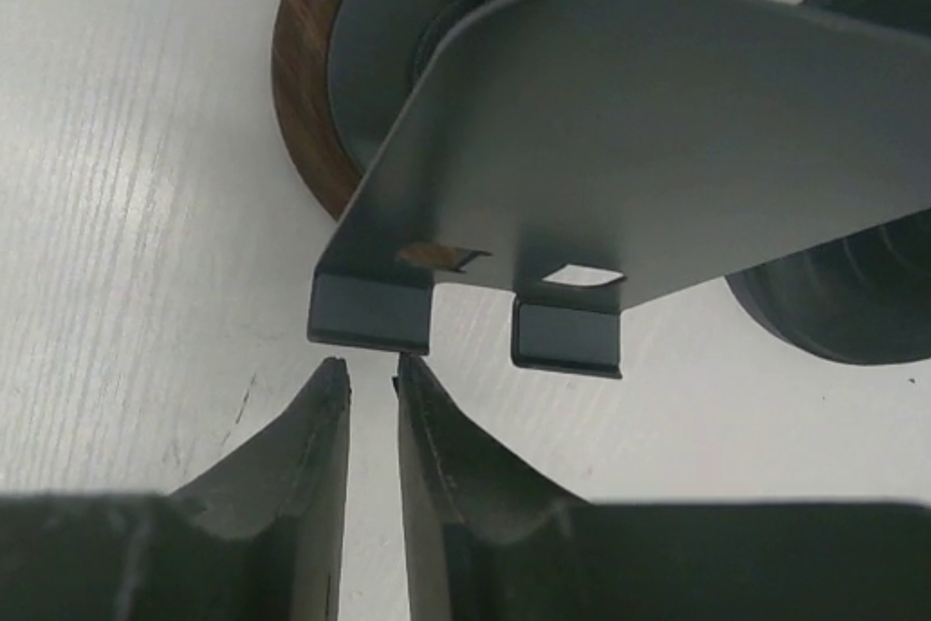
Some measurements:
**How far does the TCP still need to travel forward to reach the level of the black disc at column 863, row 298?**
0.036 m.

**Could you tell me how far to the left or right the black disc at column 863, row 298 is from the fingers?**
0.132 m right.

